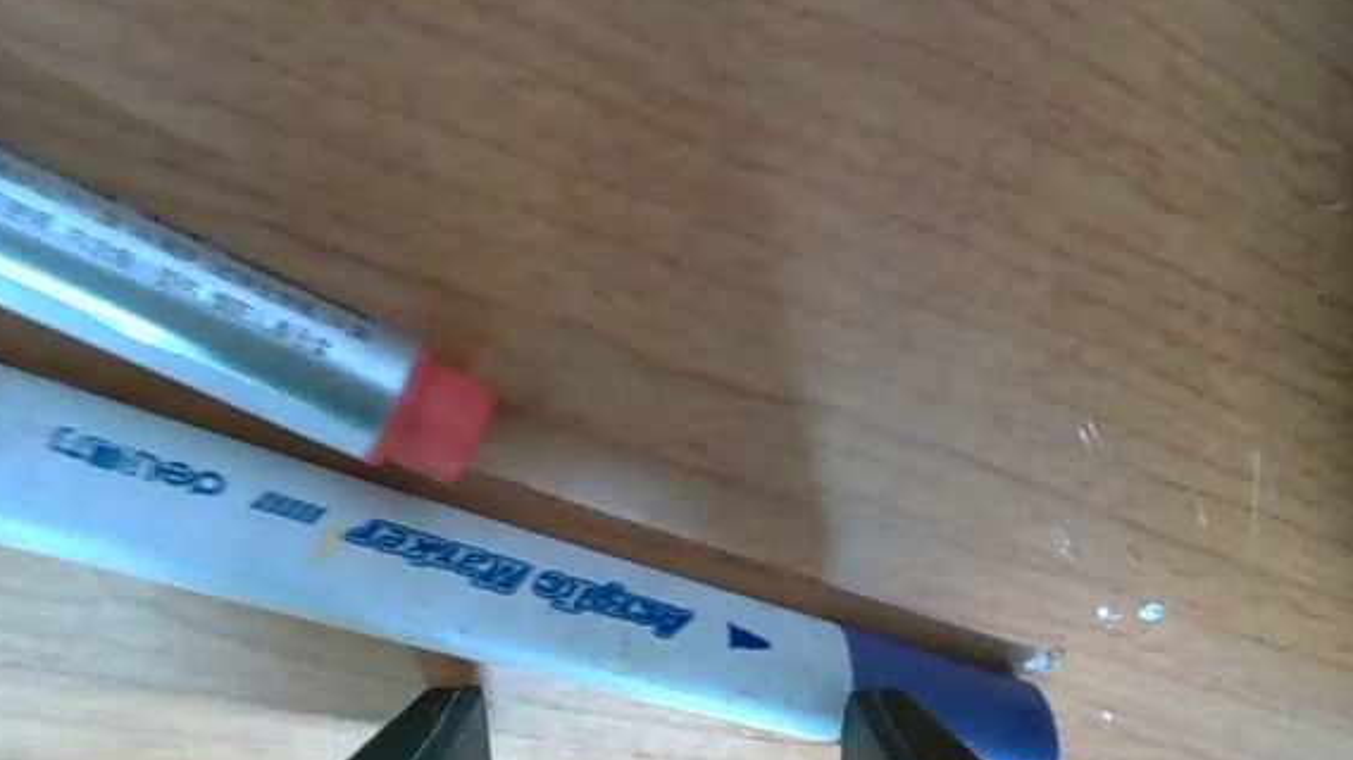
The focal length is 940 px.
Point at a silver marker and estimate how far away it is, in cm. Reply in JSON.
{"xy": [146, 287], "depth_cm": 6.4}
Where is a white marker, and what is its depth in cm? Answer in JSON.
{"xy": [384, 549], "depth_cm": 7.8}
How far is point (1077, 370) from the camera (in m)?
0.096
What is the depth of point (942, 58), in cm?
7.8
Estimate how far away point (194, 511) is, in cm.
7.2
